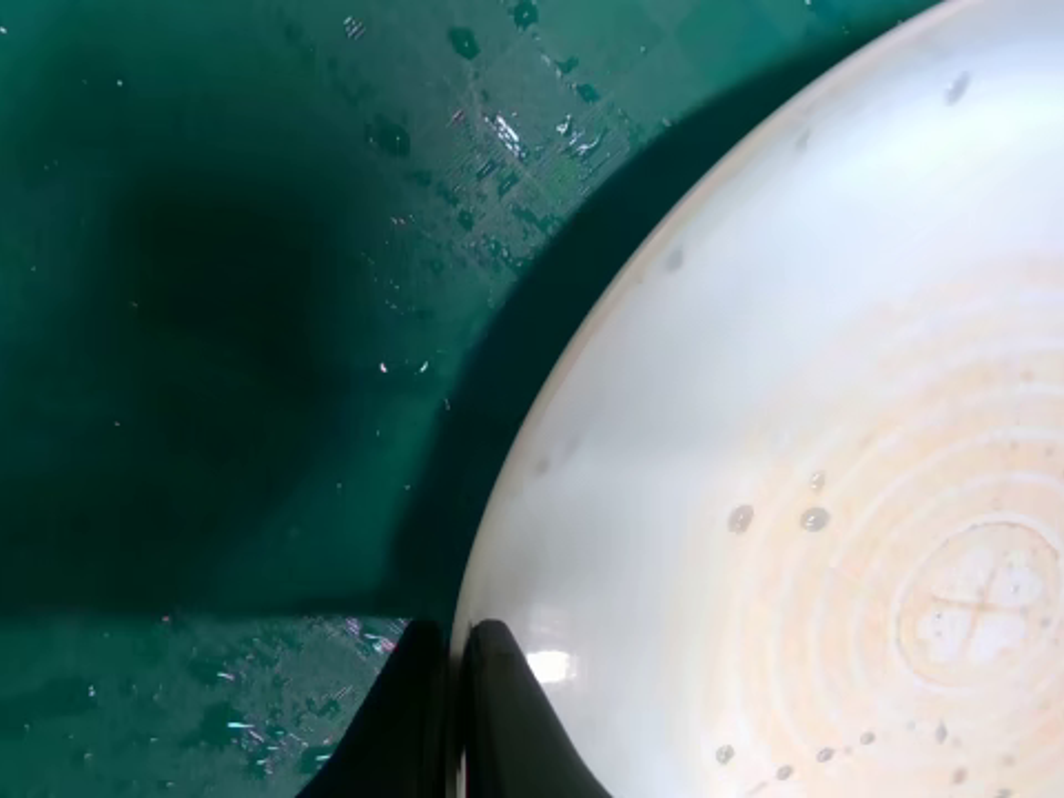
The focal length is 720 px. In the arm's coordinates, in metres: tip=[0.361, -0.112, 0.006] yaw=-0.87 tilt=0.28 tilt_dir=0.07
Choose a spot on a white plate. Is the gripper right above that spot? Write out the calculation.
White plate: pixel (863, 355)
Where the gripper would land: (438, 613)
Error right in the image ~ 0.062 m
Error up in the image ~ 0.038 m
Image right, in the arm's axes = (cos(yaw), sin(yaw)) = (cos(-0.87), sin(-0.87)) = (0.645, -0.764)
Image up, in the arm's axes = (-sin(yaw), cos(yaw)) = (0.764, 0.645)
Move = error right * image right + error up * image up = 0.062 * (0.645, -0.764) + 0.038 * (0.764, 0.645) = (0.069, -0.023) m
Target = tip + move = (0.361, -0.112) + (0.069, -0.023) = (0.430, -0.135) m
Distance to move = sqrt(0.069**2 + (-0.023)**2) = 0.073 m
Lined up (within 0.02 m)? 0.073 >= 0.02, so no
